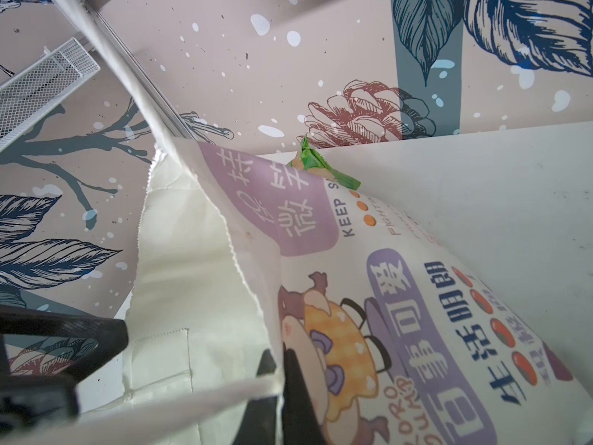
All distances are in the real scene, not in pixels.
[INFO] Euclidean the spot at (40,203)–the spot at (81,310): 23 cm
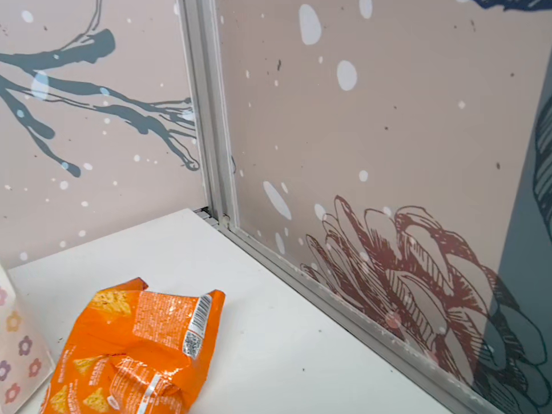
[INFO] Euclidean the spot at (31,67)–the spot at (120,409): 40 cm
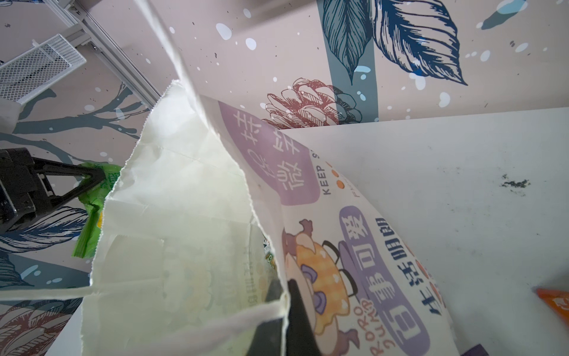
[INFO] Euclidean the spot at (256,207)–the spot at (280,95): 45 cm
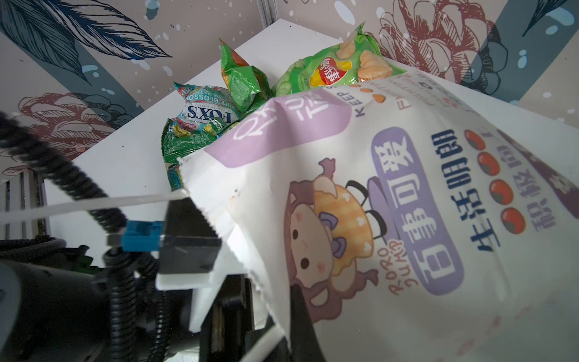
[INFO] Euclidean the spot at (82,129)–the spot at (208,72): 34 cm
